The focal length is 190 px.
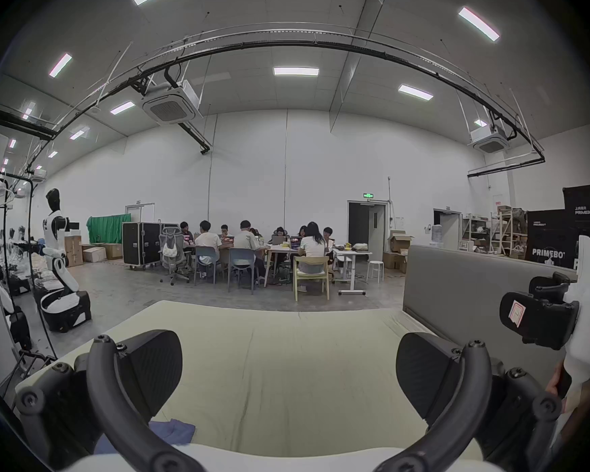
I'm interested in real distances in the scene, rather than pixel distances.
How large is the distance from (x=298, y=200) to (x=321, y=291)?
3.569 meters

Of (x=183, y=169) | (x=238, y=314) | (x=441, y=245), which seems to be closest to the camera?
(x=238, y=314)

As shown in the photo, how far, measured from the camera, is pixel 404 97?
15.264ft

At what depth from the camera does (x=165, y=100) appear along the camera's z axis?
7.514ft

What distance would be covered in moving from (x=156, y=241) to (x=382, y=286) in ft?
20.302

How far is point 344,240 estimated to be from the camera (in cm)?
635.9

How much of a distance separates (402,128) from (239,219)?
24.136 feet

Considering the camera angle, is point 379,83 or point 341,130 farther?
point 341,130

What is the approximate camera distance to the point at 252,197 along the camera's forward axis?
621.7 centimetres

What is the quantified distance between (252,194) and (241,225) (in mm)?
2949

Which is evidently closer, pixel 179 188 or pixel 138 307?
pixel 138 307

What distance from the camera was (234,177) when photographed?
6.183 m

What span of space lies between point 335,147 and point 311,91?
216.1cm

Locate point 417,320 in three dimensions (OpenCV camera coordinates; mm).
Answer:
(866, 589, 1098)

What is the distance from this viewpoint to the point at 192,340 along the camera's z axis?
843 millimetres

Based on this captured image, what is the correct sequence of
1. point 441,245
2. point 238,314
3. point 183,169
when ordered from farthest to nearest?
point 183,169 → point 441,245 → point 238,314

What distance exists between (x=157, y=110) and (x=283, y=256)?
4.390 m

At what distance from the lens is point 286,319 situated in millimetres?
1237

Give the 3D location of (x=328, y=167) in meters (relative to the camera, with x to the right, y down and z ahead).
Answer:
(1.140, -2.367, 6.289)

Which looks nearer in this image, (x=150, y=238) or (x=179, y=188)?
(x=150, y=238)

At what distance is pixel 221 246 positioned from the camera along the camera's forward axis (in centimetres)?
350.4

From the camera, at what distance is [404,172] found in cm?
640.2

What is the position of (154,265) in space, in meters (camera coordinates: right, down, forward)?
(-4.440, 0.902, 4.995)
